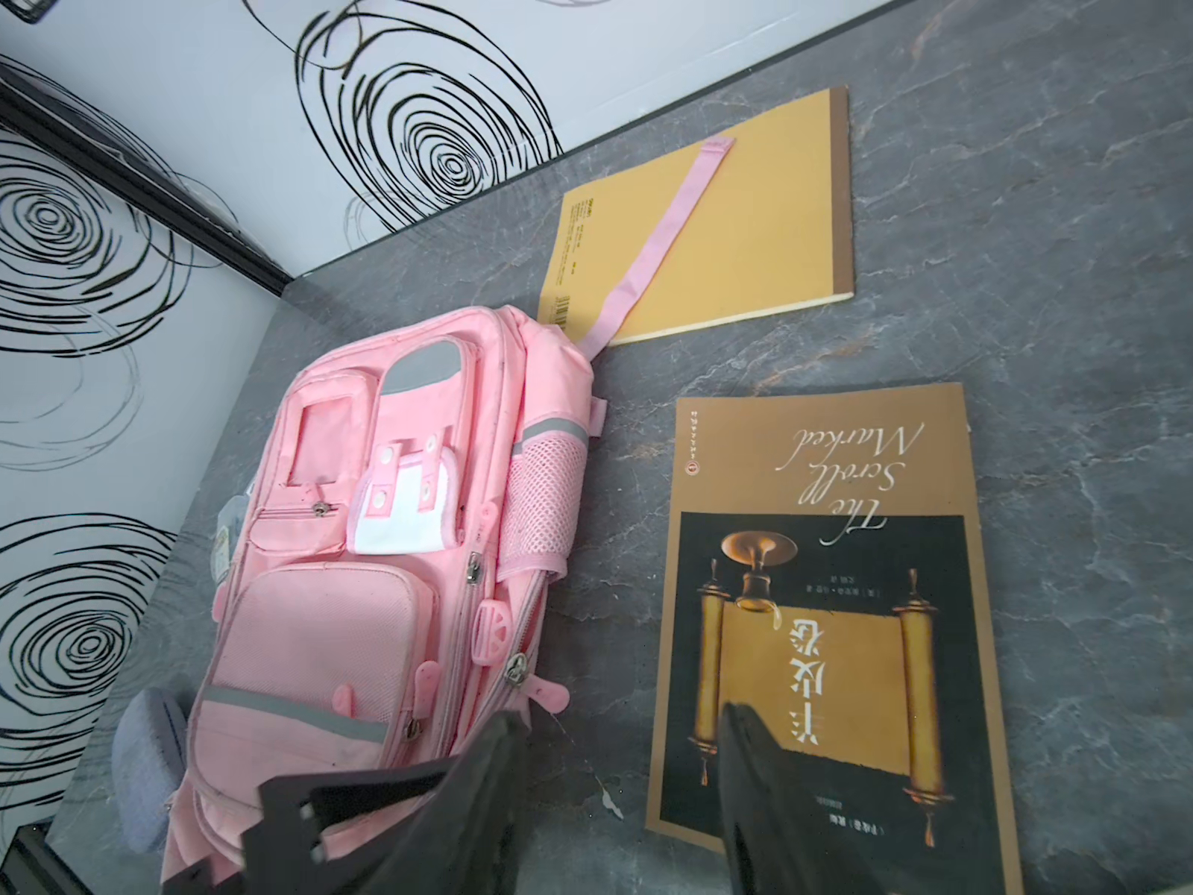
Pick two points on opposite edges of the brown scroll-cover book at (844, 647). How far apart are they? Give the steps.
Real span ≈ 14.6 cm
Edges: (660, 657), (992, 639)
Apparent span = sqrt((992 - 660)^2 + (657 - 639)^2) = 332 px
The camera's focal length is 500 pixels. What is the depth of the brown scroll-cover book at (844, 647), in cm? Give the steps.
Depth = focal length * real span / apparent span = 500 * 14.6 / 332 = 22.0 cm
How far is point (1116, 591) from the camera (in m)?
0.201
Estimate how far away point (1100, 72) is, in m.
0.280
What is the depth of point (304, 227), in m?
0.758
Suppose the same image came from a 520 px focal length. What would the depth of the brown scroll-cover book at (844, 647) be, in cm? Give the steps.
Depth = focal length * real span / apparent span = 520 * 14.6 / 332 = 22.9 cm
